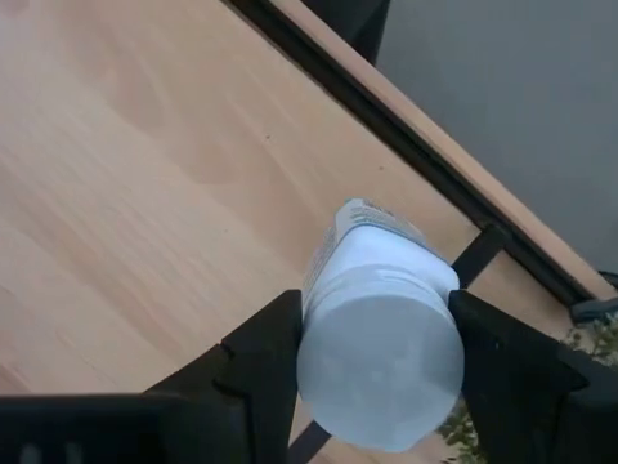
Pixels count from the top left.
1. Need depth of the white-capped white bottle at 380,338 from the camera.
~0.087 m
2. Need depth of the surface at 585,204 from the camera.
~0.976 m
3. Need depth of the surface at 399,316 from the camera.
~0.086 m
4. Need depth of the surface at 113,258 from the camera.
~0.235 m
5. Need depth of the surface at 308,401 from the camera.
~0.091 m
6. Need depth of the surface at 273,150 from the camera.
~0.226 m
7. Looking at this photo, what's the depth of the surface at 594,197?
~0.973 m
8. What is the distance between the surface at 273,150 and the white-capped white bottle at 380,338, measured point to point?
~0.158 m
